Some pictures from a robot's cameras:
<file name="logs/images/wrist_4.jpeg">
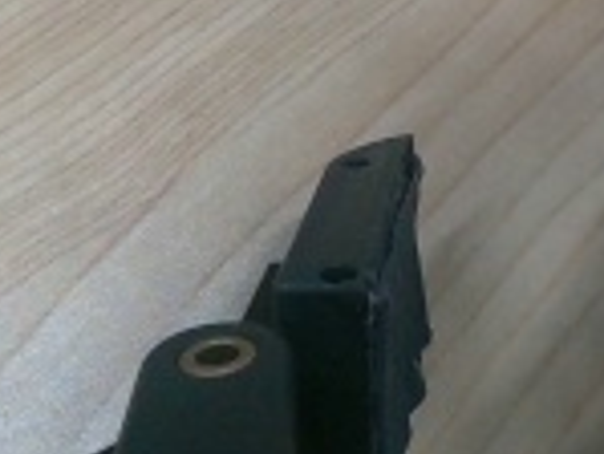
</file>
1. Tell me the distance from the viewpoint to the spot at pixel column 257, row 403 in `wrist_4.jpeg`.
Approx. 2.6 inches
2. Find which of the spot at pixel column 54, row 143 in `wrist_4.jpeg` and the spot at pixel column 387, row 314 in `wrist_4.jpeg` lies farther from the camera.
The spot at pixel column 54, row 143 in `wrist_4.jpeg`
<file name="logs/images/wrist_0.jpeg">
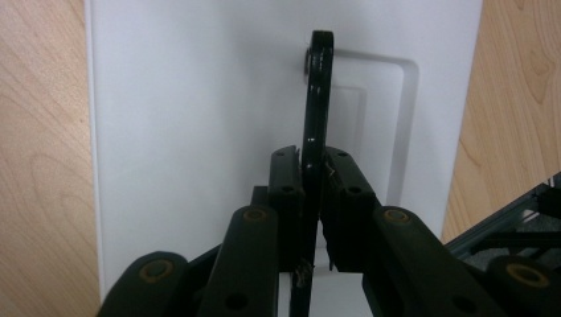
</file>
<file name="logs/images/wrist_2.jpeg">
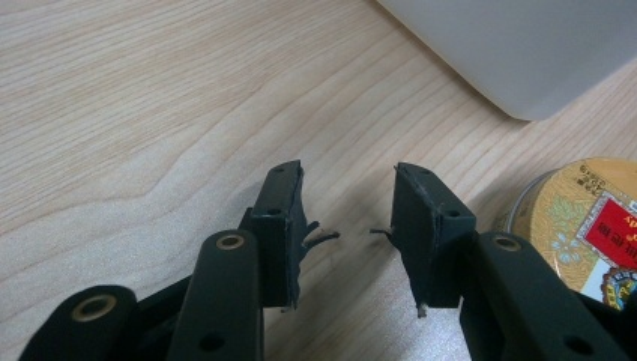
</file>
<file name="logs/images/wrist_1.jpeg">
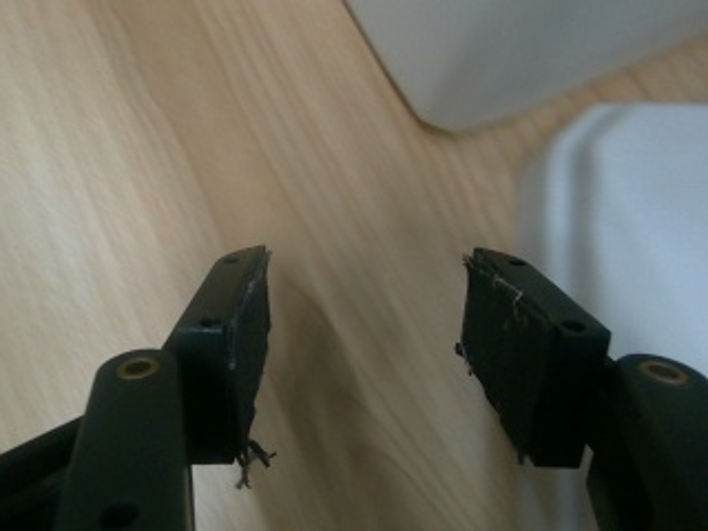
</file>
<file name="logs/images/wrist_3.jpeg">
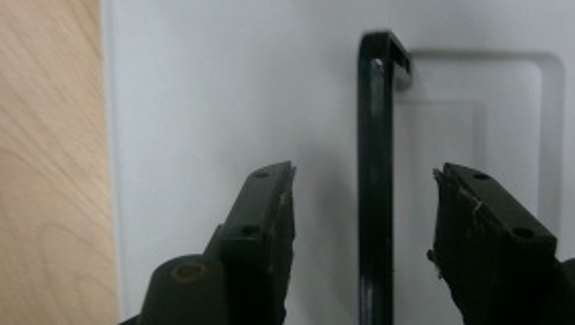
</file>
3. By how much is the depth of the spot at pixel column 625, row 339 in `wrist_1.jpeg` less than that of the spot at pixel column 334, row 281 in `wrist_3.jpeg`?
2.2 inches
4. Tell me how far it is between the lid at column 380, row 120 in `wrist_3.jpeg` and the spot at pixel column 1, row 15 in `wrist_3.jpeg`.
Approx. 5.5 inches
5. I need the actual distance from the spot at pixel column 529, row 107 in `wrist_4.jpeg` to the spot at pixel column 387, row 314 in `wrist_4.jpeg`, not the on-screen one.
Approx. 2.3 inches
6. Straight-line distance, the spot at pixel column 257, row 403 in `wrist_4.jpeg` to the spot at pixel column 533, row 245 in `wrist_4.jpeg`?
Approx. 2.2 inches
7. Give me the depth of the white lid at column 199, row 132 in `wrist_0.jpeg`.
Approx. 5.7 inches
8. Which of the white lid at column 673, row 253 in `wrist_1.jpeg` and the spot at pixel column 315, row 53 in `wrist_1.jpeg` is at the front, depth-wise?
The white lid at column 673, row 253 in `wrist_1.jpeg`
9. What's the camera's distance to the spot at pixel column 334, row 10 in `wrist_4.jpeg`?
Approx. 5.2 inches
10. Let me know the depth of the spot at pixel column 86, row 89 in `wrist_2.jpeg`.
Approx. 4.8 inches
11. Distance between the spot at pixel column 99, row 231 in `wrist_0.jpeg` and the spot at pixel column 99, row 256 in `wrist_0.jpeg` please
Approx. 0.5 inches
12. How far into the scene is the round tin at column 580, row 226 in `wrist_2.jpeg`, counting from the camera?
Approx. 3.7 inches
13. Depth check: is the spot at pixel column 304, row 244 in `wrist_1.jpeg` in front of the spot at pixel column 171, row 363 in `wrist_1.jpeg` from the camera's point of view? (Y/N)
N
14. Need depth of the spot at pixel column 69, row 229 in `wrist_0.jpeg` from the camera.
Approx. 5.4 inches
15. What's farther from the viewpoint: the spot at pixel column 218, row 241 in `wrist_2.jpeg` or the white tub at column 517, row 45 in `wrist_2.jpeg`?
The white tub at column 517, row 45 in `wrist_2.jpeg`
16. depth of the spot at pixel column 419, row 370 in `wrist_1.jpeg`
Approx. 5.1 inches
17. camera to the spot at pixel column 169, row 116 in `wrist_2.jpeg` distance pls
Approx. 4.8 inches
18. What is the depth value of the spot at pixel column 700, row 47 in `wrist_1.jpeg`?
Approx. 6.5 inches
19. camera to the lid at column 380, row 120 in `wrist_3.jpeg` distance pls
Approx. 3.3 inches
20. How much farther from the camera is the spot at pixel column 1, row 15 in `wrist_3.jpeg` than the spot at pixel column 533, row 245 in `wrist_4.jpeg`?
1.7 inches
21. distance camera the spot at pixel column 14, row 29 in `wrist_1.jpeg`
Approx. 5.2 inches
